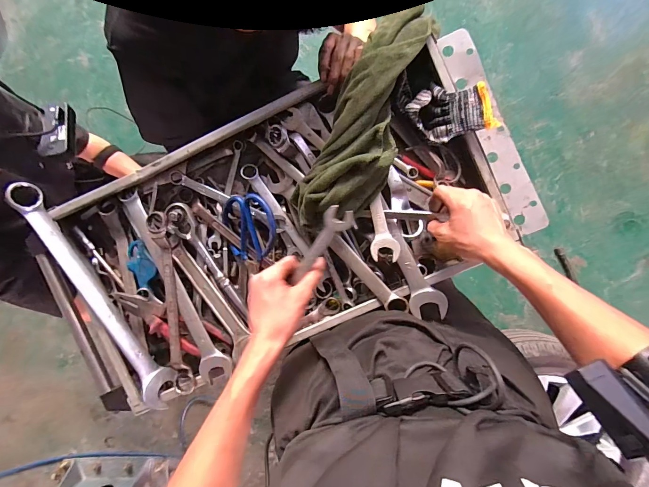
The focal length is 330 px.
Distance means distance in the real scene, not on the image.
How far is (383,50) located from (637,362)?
1.428 feet

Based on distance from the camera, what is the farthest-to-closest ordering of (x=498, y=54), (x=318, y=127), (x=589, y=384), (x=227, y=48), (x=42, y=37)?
(x=42, y=37), (x=498, y=54), (x=227, y=48), (x=318, y=127), (x=589, y=384)

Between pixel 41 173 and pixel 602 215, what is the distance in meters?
1.79

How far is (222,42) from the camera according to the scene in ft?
2.22

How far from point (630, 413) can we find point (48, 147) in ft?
2.60

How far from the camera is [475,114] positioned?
0.46 metres

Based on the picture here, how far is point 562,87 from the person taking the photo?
119.2 centimetres

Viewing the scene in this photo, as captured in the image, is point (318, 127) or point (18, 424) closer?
point (318, 127)

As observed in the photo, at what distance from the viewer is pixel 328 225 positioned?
0.39 m

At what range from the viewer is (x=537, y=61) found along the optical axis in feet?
3.88

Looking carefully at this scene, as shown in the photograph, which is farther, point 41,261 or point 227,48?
point 227,48

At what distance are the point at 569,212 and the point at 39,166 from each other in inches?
65.34

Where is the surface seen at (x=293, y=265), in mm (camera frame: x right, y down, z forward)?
(-38, 27, 408)

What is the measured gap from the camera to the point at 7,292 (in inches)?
24.68

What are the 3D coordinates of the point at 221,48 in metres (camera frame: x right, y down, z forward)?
(-0.213, -0.401, 0.682)

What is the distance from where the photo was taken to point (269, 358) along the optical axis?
14.22 inches

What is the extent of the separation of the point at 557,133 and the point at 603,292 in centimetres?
63.4

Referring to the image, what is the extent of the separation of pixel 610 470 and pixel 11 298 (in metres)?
0.90

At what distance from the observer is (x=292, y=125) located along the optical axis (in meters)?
0.50

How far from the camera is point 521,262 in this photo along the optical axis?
35.9 cm

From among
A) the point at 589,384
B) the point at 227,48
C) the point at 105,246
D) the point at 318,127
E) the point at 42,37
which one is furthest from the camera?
the point at 42,37

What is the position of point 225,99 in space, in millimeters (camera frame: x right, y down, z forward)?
(-225, -329, 755)
